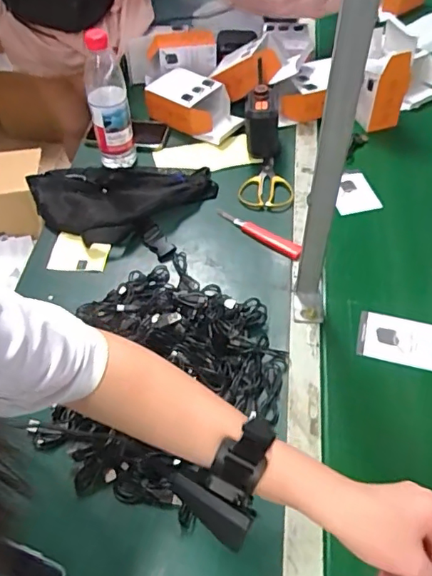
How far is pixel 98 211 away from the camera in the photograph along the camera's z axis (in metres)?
0.798

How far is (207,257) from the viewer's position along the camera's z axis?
0.774m

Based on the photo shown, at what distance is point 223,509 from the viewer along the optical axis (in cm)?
38.7

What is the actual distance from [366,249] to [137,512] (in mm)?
489

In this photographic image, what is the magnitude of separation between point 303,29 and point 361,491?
0.975 m

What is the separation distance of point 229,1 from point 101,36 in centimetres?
41.2

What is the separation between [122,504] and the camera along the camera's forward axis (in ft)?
1.819

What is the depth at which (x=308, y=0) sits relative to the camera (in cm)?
100.6

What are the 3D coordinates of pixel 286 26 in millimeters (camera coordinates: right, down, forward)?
(148, -546, 1064)

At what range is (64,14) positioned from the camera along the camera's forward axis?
1.123 metres

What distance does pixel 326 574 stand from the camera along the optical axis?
1.700 feet

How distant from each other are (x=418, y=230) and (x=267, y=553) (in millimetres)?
510

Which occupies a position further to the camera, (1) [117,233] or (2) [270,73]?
(2) [270,73]

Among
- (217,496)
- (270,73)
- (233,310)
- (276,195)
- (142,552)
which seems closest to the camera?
(217,496)

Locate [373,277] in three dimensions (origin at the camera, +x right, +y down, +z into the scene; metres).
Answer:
(0.227, -0.016, 0.741)

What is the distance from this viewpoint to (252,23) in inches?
42.29

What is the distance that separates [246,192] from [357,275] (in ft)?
0.782

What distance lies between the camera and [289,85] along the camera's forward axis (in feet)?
3.073

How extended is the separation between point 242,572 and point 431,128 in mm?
826

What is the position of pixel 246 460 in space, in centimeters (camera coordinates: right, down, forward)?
(2.1, 12.1, 36.4)

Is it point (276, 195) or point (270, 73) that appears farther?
point (270, 73)

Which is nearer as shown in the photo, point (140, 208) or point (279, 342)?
point (279, 342)

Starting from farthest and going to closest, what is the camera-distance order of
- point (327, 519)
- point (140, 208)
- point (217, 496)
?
point (140, 208)
point (217, 496)
point (327, 519)
